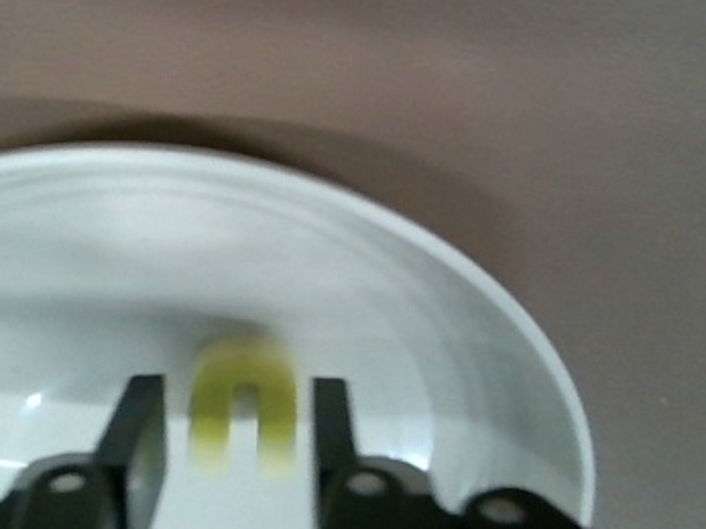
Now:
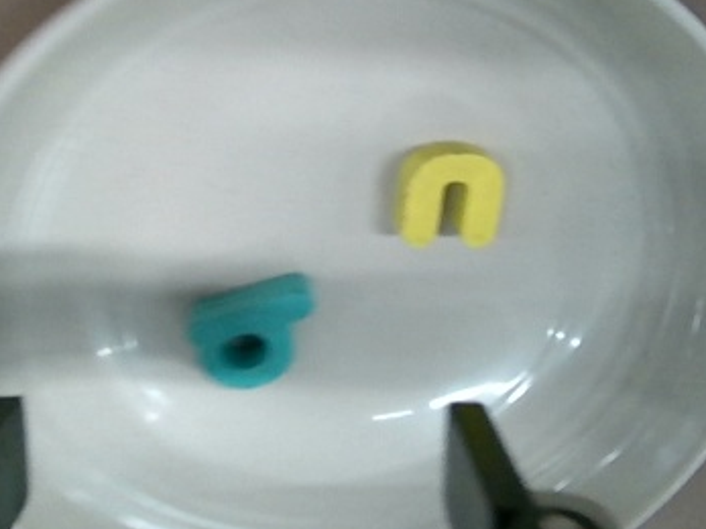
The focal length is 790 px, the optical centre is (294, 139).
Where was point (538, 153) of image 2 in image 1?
[341, 348]
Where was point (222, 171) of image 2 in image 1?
[2, 352]
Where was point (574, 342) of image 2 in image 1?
hidden
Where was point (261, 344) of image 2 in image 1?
hidden
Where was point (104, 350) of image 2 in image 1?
out of view
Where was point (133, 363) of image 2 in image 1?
out of view
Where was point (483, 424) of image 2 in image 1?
on the gripper
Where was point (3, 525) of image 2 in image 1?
on the gripper
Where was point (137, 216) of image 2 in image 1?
out of view
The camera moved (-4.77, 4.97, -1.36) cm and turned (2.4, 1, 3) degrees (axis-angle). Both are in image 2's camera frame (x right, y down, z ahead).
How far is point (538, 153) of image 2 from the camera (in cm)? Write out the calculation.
Match in image 1: (341, 348)
Lens distortion: small
Without the rotation = (341, 348) rotated by (-2.4, -1, -3) degrees = (340, 381)
Parallax in y = 381 - 153 = 228 px
Pixels from centre = 381 - 139 = 242 px
Depth = (focal length * move down - pixels from centre * move ahead) / parallax = (790 * 4.97 - 242 * (-1.36)) / 228 = (3926.3 - (-329.12)) / 228 = 4255.42 / 228 = 18.7 cm
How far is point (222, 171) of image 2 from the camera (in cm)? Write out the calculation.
Match in image 1: (2, 352)
Lens distortion: small
Without the rotation = (2, 352) rotated by (-2.4, -1, -3) degrees = (-5, 405)
Parallax in y = 405 - 171 = 234 px
Pixels from centre = 405 - 139 = 266 px
Depth = (focal length * move down - pixels from centre * move ahead) / parallax = (790 * 4.97 - 266 * (-1.36)) / 234 = (3926.3 - (-361.76)) / 234 = 4288.06 / 234 = 18.3 cm
